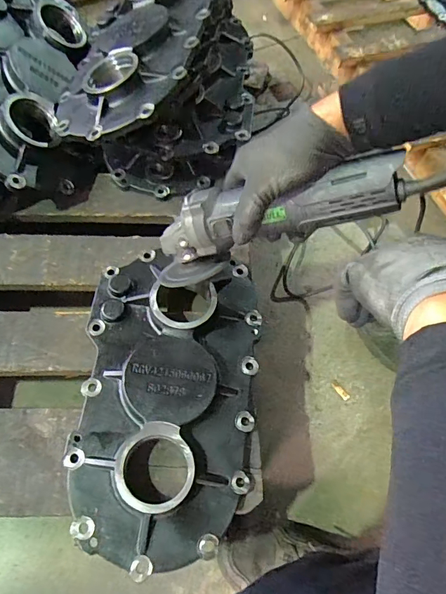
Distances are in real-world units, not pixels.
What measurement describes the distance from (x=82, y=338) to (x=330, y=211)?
0.353 m

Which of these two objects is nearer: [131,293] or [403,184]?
[403,184]

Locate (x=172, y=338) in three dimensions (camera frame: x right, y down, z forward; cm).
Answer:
(-6.5, 5.2, 52.0)

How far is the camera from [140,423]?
48.3 cm

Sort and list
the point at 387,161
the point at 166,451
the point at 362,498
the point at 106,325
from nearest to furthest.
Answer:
the point at 387,161, the point at 166,451, the point at 106,325, the point at 362,498

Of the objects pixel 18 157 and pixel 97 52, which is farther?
pixel 97 52

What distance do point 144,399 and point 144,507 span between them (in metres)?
0.117

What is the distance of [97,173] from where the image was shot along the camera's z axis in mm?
664

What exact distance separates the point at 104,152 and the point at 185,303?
29.0 centimetres

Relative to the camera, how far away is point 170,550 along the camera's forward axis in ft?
1.429

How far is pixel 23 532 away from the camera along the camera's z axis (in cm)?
55.5

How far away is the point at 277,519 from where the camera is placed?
593 millimetres

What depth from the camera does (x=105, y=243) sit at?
0.620 meters

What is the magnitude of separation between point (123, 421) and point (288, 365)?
31.7cm

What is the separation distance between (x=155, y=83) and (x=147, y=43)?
3.24 inches

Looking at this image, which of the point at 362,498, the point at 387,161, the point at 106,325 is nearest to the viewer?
the point at 387,161

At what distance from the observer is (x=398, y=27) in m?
1.064

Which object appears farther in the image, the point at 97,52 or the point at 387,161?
the point at 97,52

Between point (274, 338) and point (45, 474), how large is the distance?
0.413m

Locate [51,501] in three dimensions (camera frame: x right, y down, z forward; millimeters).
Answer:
(-195, 233, 454)

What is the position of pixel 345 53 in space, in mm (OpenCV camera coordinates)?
(261, -526, 932)

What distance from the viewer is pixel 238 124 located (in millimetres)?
664

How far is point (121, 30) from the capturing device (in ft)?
2.046
